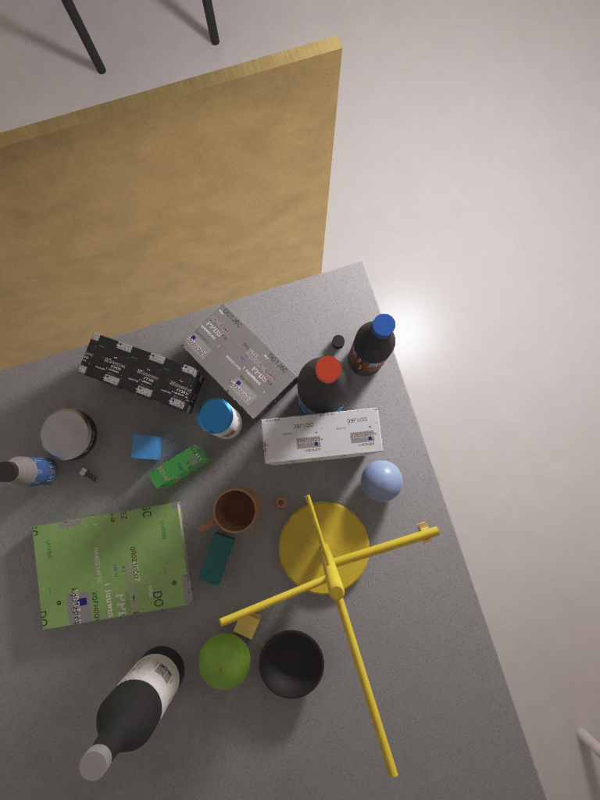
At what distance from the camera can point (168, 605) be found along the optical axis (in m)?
0.905

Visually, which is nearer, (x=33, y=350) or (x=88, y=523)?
(x=88, y=523)

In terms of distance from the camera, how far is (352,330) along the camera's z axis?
3.239 feet

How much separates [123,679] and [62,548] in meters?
0.240

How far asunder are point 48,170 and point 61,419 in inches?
15.04

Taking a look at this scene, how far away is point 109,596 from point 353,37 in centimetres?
183.7

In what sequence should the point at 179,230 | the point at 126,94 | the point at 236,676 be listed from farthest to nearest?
the point at 126,94 > the point at 179,230 > the point at 236,676

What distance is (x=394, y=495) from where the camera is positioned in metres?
0.900

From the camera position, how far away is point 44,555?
915 millimetres

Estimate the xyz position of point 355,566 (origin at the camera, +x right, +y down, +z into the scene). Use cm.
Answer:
(9.0, 26.8, 92.3)

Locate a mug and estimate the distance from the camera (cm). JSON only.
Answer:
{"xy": [234, 510], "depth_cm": 94.5}

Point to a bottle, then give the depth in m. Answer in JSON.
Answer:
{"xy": [323, 386], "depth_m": 0.715}

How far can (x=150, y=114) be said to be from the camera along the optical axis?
78.6 centimetres

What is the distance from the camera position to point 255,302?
994mm

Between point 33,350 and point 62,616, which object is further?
point 33,350

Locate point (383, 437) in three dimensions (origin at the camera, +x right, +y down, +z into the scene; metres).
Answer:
(0.142, 0.063, 0.964)

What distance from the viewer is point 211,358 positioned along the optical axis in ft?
3.014

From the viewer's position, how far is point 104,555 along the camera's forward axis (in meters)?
0.915

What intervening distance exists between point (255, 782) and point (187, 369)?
0.655 metres
